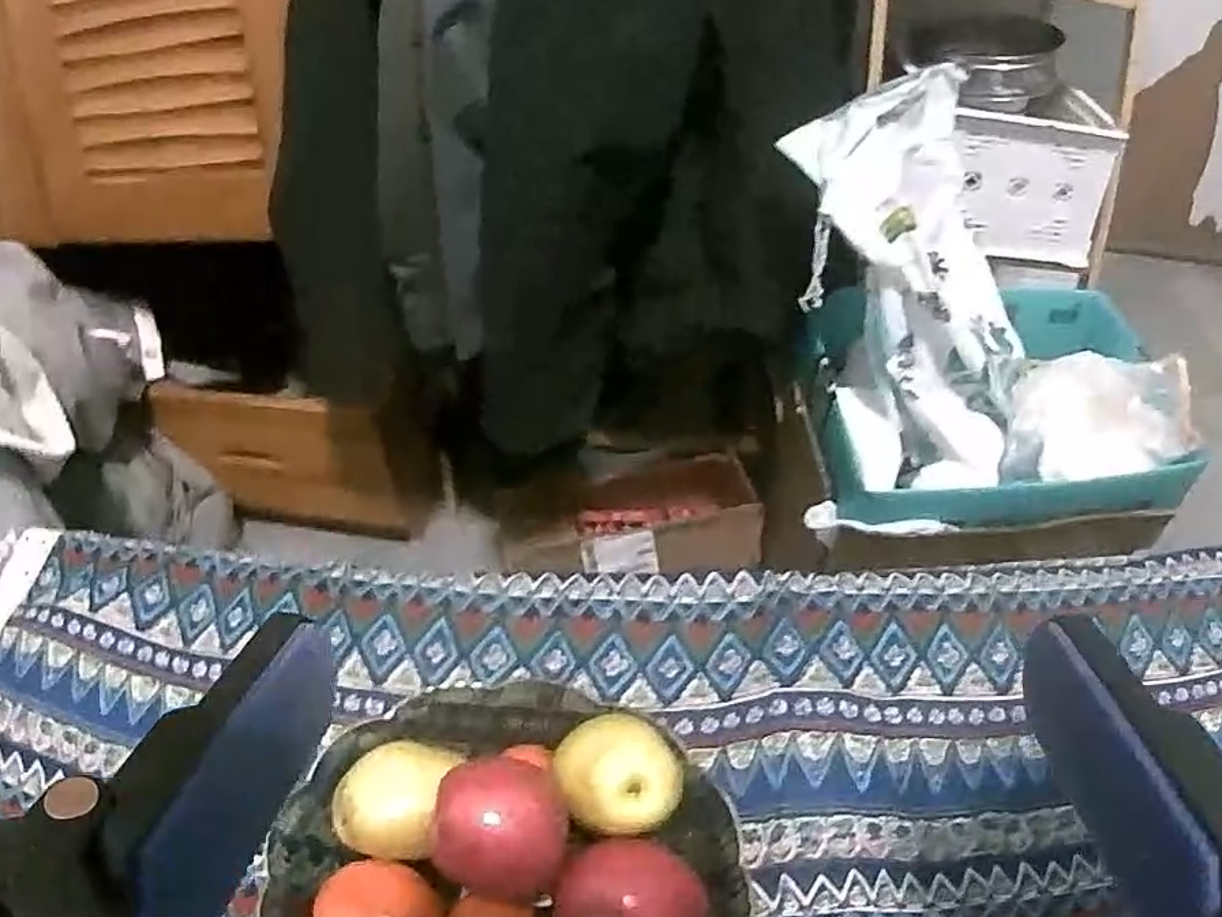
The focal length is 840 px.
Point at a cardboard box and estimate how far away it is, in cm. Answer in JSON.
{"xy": [570, 526], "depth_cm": 91.1}
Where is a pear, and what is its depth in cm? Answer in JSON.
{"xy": [389, 790], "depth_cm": 35.1}
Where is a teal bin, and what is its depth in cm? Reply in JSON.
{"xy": [1056, 322], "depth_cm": 84.0}
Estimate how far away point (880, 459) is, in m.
0.696
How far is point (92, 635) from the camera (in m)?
0.436
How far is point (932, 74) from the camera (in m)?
0.662
